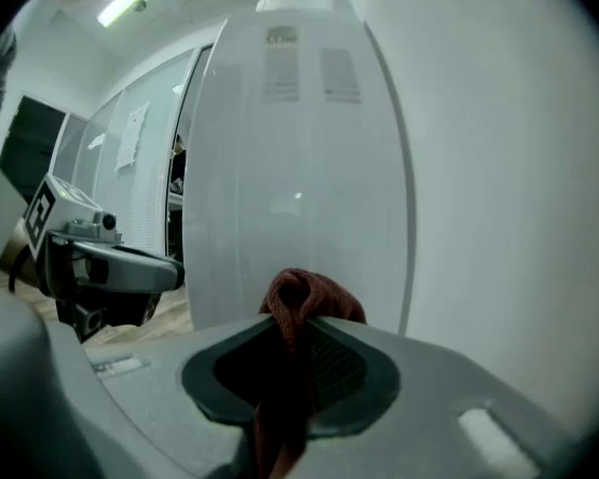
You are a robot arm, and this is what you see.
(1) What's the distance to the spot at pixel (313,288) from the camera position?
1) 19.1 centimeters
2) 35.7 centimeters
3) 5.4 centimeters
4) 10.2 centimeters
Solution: 4
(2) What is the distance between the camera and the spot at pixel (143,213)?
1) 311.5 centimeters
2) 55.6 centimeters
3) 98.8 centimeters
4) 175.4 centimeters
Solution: 3
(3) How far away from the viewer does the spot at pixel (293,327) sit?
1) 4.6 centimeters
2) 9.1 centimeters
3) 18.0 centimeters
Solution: 2
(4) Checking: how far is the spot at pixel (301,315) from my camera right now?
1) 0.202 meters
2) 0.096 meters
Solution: 2
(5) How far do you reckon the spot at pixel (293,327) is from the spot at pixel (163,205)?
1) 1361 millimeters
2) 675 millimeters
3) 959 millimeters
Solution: 1
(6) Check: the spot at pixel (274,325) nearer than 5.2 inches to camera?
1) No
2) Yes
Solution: 2
